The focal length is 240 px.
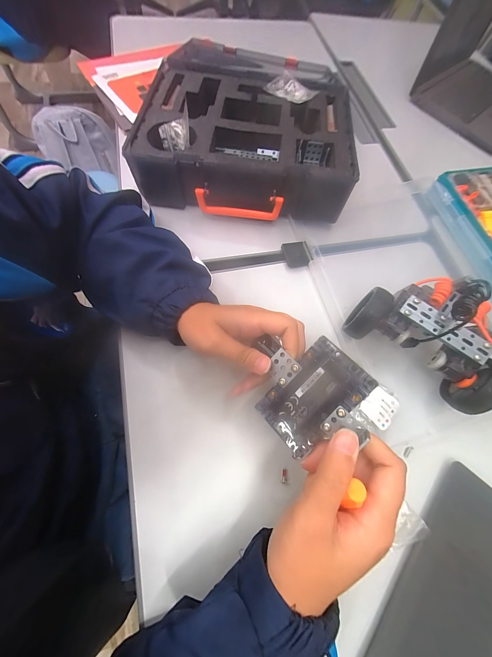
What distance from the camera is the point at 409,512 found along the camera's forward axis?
25.0 centimetres

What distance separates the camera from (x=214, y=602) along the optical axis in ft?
0.518

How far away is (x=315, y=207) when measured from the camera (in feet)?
1.117

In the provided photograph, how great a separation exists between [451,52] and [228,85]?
574mm

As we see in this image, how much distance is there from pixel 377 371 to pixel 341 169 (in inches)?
10.52

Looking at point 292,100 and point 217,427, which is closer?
point 217,427

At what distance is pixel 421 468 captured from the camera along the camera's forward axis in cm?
26.8

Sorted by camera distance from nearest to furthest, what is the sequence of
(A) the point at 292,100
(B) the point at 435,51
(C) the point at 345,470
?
(C) the point at 345,470, (A) the point at 292,100, (B) the point at 435,51

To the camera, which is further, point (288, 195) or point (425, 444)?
point (288, 195)

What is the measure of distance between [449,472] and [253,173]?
1.379ft

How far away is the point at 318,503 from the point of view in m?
0.143

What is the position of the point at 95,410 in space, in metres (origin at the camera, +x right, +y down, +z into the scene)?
(-0.236, 0.128, 0.374)

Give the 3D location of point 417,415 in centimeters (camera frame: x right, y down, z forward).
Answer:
(20.9, 10.6, 29.1)

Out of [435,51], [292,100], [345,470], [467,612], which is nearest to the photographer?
[345,470]

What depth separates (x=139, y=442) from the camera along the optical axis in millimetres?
255

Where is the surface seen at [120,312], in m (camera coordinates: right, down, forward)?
(-0.134, -0.018, 0.256)

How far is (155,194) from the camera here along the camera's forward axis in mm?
350

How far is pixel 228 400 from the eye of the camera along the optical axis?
281 millimetres

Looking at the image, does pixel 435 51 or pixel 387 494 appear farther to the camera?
pixel 435 51

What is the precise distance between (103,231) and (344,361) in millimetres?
272

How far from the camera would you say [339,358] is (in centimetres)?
19.4

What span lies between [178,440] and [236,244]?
0.893 ft

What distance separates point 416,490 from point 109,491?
0.401 m
